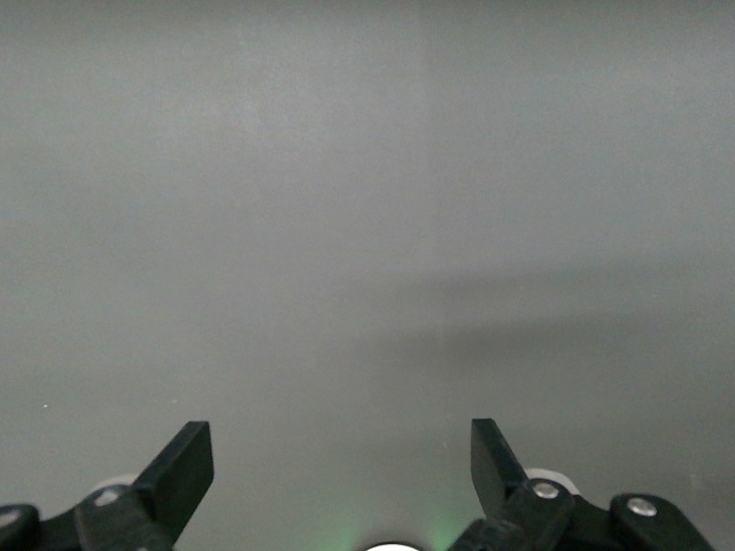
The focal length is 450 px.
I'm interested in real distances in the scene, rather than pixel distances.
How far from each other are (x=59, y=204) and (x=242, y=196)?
0.785ft

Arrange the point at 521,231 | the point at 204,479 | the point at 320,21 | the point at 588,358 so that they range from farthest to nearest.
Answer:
the point at 588,358
the point at 521,231
the point at 320,21
the point at 204,479

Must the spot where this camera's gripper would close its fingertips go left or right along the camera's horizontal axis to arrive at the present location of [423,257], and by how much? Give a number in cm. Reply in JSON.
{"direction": "right", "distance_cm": 7.7}

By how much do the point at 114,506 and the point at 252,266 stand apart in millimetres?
492

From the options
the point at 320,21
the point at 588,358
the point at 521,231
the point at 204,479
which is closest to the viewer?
the point at 204,479

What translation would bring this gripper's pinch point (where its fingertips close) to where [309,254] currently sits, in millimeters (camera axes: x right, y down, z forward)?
(-69, -96, 410)

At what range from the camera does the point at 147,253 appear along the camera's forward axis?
0.58m

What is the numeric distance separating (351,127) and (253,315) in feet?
0.90

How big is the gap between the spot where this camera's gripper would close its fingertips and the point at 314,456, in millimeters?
519

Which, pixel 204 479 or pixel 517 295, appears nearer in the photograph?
pixel 204 479

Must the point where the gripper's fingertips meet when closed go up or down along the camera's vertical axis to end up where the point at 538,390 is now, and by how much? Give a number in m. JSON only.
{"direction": "down", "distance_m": 0.090}

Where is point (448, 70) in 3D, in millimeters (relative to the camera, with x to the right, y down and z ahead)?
(91, -247, 520)

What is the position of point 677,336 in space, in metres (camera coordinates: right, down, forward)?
(0.408, 0.075, 0.589)

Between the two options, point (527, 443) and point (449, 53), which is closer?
point (449, 53)

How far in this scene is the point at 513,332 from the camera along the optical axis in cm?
59.2

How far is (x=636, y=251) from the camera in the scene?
56.4 cm

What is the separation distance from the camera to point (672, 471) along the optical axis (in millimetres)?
635

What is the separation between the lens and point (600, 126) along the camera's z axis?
1.741 ft

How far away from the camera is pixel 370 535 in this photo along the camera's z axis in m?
0.67

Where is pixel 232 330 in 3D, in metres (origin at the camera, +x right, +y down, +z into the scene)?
(-0.187, 0.067, 0.600)

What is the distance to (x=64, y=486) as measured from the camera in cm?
66.2

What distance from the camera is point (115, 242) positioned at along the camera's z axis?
1.890 feet

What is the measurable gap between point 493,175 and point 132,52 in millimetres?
456

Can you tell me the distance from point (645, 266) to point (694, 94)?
0.686ft

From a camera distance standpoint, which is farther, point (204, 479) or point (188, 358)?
point (188, 358)

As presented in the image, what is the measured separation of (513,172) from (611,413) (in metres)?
0.36

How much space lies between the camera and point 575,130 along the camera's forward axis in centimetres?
53.2
